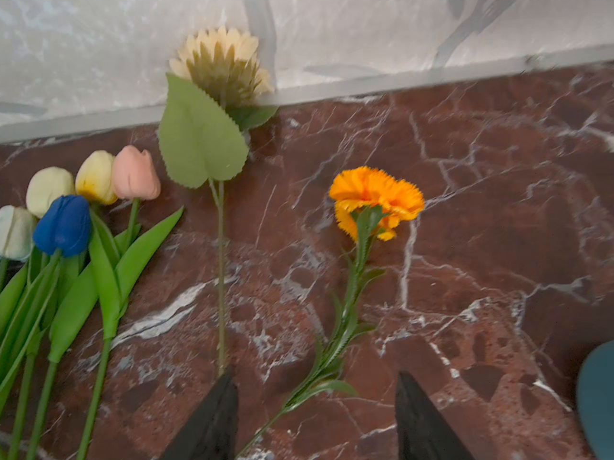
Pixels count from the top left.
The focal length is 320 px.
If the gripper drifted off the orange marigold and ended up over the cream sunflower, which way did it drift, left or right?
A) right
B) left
B)
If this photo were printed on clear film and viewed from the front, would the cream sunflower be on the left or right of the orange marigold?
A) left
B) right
A)
